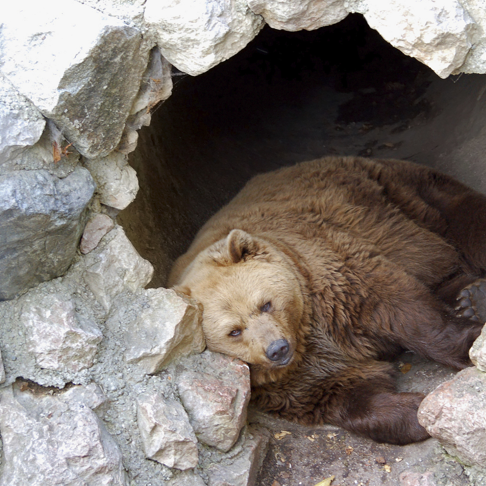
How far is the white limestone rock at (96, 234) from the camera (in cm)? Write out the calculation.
Endpoints: (111, 218), (81, 252)
True size ≈ 26.0 cm
Apparent size = sqrt((111 - 81)^2 + (252 - 218)^2) = 45 px
Focal length ≈ 540 px
Distance from the camera = focal length * true size / apparent size = 540 * 26.0 / 45 = 312.0 cm
